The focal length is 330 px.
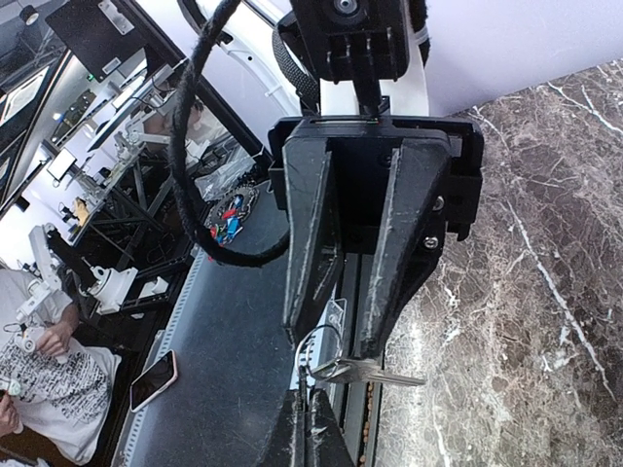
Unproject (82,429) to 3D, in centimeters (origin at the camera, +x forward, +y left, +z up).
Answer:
(61.9, 55.8, -49.5)

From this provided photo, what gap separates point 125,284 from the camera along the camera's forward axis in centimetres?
90.2

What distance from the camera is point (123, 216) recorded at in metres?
3.169

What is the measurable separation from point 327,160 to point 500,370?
0.936 ft

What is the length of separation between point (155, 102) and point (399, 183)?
0.894 m

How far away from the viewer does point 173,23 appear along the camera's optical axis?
56.6 centimetres

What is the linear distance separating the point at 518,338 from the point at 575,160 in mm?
268

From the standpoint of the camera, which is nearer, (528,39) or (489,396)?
(489,396)

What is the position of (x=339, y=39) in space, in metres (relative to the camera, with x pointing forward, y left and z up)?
(0.100, -0.013, 0.066)

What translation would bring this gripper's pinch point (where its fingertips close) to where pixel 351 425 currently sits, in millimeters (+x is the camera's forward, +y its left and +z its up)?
(232, -55, -160)

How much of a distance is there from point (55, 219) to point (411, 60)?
154.44 inches

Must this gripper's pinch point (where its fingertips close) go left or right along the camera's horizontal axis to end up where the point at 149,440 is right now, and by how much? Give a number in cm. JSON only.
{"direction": "left", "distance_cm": 27.3}

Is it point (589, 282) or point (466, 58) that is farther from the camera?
point (466, 58)

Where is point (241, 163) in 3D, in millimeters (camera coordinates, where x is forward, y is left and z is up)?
(877, 162, 190)

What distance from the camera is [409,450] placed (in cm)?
27.2

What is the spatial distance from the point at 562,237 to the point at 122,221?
3524mm

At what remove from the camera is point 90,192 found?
2.899m

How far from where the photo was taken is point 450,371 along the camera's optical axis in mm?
304

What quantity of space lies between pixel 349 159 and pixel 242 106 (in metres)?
0.638

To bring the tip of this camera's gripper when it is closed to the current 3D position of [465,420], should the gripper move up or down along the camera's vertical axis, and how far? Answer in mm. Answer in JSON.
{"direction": "down", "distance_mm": 127}

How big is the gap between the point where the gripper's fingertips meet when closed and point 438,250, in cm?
9.7

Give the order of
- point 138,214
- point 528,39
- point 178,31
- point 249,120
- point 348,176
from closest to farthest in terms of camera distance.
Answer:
1. point 348,176
2. point 528,39
3. point 178,31
4. point 249,120
5. point 138,214

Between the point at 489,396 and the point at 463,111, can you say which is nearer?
the point at 489,396

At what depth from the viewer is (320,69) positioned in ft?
0.368

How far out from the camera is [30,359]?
60.6 cm

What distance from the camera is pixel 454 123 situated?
13.1cm

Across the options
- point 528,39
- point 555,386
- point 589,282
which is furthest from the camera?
point 528,39
